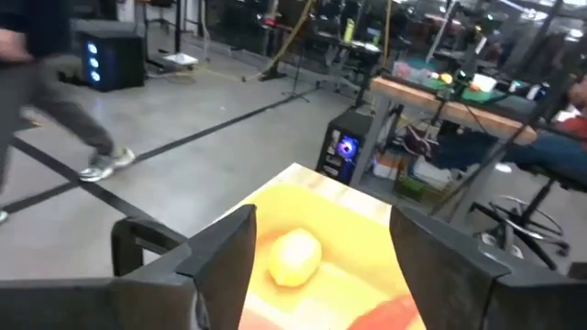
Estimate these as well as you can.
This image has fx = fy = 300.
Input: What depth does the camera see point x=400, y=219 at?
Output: 9.8 cm
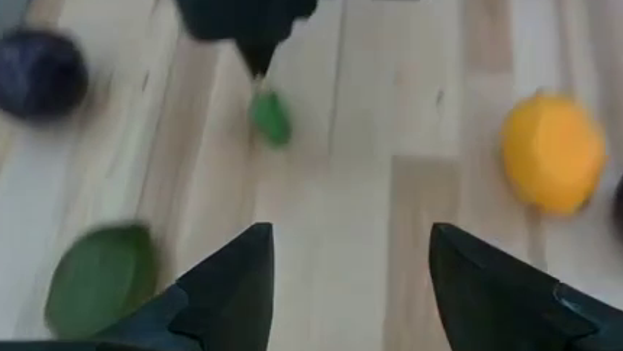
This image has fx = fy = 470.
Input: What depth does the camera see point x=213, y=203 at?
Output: 30.8 cm
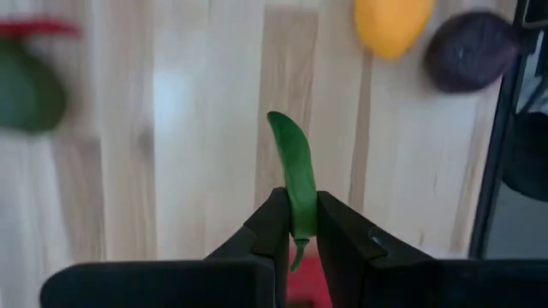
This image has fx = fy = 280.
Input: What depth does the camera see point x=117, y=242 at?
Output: 24.8 cm
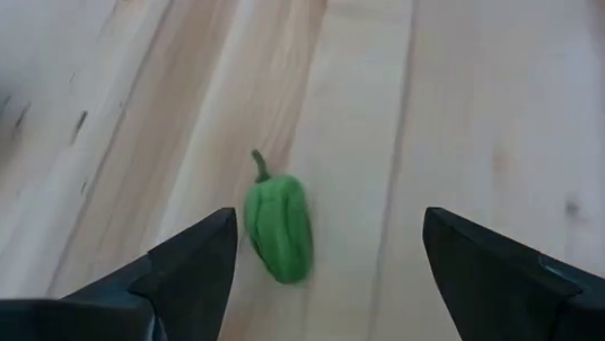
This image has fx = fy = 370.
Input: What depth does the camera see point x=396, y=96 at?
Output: 16.8 cm
